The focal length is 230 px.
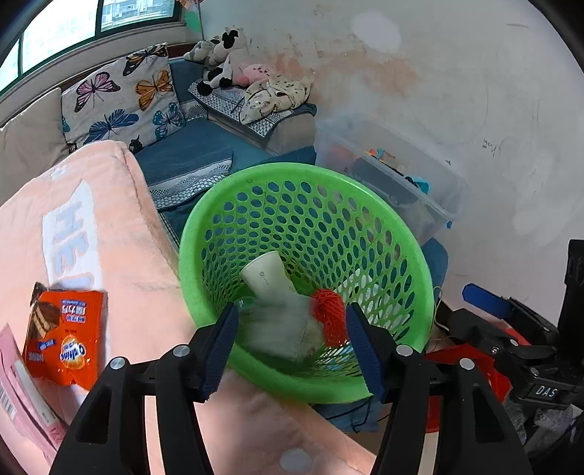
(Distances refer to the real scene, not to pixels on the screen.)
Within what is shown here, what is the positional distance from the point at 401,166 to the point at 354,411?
0.75 metres

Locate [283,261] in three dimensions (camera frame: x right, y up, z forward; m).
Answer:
(-0.015, -0.043, 0.415)

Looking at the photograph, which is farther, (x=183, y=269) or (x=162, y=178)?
(x=162, y=178)

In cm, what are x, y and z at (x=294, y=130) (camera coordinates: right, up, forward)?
(1.1, 41.6, 82.2)

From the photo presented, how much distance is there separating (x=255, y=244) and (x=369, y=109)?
683 mm

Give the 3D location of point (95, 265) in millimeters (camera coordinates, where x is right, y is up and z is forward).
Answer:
(-189, -24, 159)

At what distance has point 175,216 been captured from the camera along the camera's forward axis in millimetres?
592

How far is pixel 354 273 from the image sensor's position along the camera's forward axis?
1.144ft

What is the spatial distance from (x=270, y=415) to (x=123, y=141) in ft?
3.46

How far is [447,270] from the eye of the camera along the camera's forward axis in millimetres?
766

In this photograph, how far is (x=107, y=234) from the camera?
7.18 inches

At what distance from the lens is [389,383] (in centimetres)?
6.1

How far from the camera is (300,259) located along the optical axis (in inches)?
16.04

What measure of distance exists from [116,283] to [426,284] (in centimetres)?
31.4

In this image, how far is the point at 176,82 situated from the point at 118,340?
1.22m

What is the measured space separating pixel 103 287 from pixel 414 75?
2.894 ft

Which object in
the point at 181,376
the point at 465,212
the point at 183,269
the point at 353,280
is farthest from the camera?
the point at 465,212

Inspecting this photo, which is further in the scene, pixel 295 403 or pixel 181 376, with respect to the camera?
pixel 295 403

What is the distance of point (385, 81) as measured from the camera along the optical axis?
60.4 cm

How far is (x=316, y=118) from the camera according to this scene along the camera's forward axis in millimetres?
881

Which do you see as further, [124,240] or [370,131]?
[370,131]

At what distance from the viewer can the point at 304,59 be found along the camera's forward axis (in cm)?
74.7

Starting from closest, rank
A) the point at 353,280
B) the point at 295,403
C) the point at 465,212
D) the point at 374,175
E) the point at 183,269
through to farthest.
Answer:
the point at 295,403 → the point at 183,269 → the point at 353,280 → the point at 374,175 → the point at 465,212
